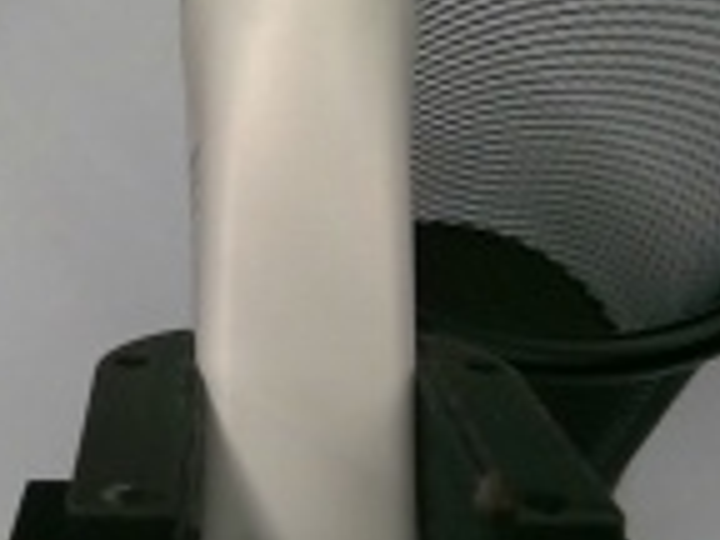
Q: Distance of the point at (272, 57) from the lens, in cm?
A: 10.2 cm
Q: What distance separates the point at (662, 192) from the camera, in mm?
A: 217 mm
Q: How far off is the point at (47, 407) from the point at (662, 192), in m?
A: 0.134 m
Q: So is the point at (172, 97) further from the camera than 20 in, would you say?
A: no
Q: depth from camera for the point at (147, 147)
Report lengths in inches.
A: 10.8 in
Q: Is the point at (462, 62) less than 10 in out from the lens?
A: yes
